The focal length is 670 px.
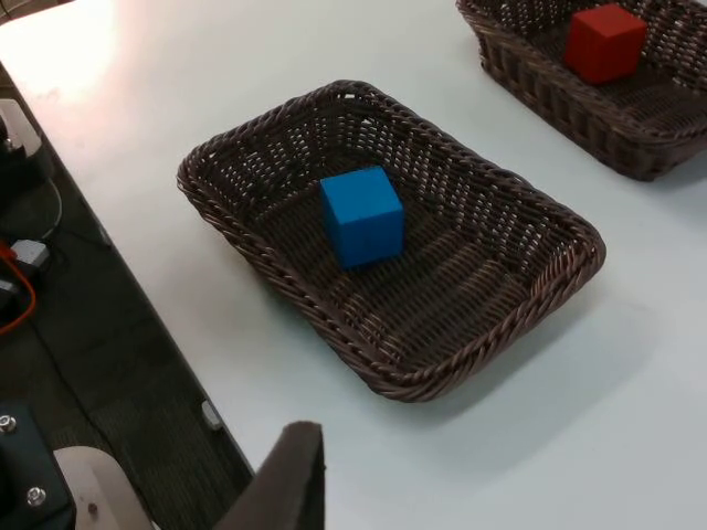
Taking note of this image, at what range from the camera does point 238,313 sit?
19.65 inches

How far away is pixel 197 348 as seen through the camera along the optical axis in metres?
0.479

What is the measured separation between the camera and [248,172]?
56.1 cm

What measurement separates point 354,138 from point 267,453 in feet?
0.973

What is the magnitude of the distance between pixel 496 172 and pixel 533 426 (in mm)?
186

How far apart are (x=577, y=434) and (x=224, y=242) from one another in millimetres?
304

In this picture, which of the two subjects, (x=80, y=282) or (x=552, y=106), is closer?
(x=552, y=106)

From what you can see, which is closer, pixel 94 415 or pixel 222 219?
pixel 222 219

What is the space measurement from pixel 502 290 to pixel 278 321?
163 millimetres

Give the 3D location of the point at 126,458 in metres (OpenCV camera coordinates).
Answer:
(-0.435, 0.337, 1.307)

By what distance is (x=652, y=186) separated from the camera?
0.573 meters

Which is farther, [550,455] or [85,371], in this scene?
[85,371]

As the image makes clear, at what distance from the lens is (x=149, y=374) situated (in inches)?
56.48

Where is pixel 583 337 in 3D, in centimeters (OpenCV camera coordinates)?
(16.1, 3.7, 47.2)

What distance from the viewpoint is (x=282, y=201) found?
569mm

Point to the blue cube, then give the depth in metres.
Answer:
(362,214), 0.475 metres

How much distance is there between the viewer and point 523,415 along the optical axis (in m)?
0.433

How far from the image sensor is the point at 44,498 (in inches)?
13.47
